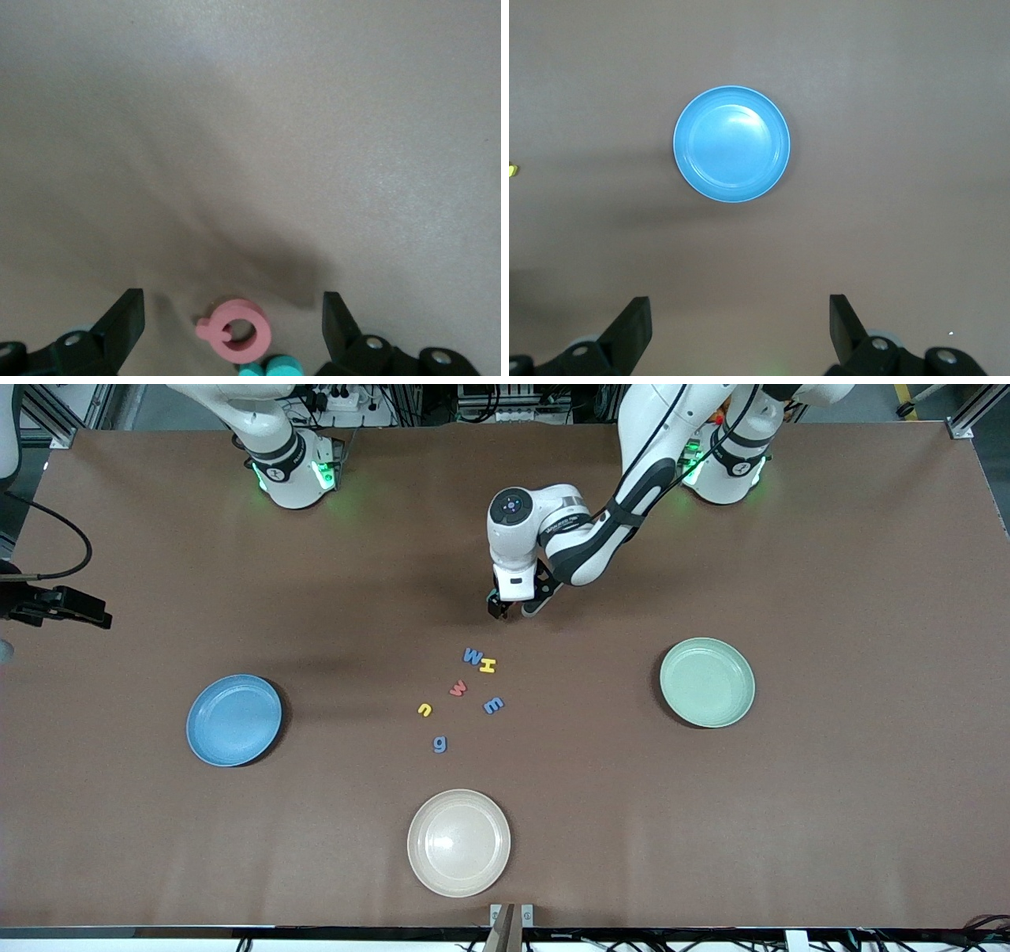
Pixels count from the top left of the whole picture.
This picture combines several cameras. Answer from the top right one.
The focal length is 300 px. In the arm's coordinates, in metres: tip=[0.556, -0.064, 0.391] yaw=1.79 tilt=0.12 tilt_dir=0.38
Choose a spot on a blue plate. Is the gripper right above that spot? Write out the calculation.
Blue plate: pixel (731, 143)
Where the gripper would land: (748, 172)
Error right in the picture ≈ -0.028 m
Error up in the picture ≈ 0.051 m
Picture right, in the arm's axes = (cos(yaw), sin(yaw)) = (cos(1.79), sin(1.79)) = (-0.217, 0.976)
Picture up, in the arm's axes = (-sin(yaw), cos(yaw)) = (-0.976, -0.217)
Move = error right · picture right + error up · picture up = -0.028 · (-0.217, 0.976) + 0.051 · (-0.976, -0.217) = (-0.044, -0.038) m
New position = tip + move = (0.556, -0.064) + (-0.044, -0.038) = (0.512, -0.102) m
Length of the move = √((-0.044)² + (-0.038)²) = 0.058 m
Lined up (within 0.02 m)? 0.058 ≥ 0.02, so no
